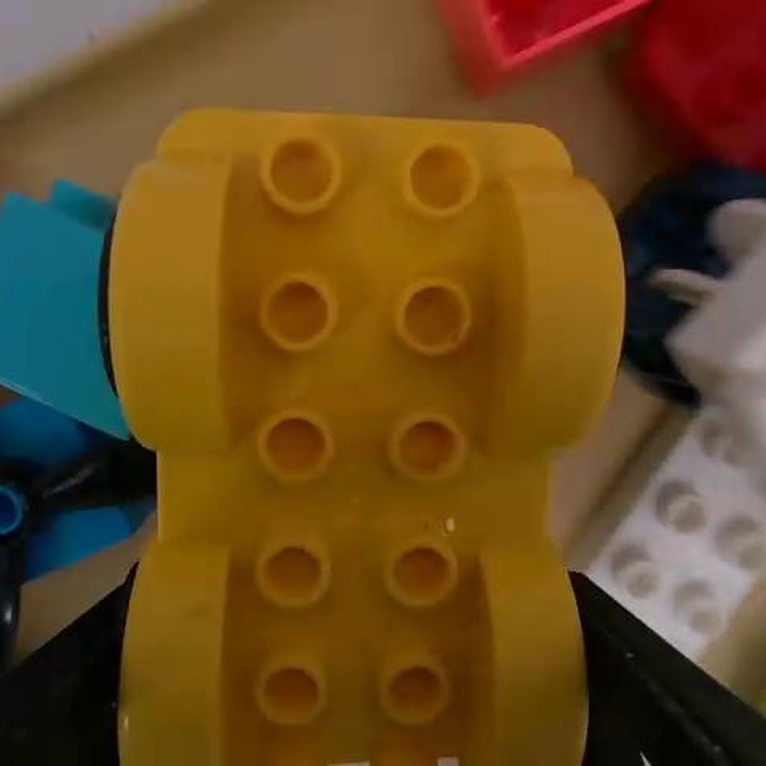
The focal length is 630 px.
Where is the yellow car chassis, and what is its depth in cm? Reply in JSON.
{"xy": [361, 385], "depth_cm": 7.4}
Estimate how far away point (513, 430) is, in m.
0.070
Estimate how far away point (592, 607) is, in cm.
7.4
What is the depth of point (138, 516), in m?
0.118
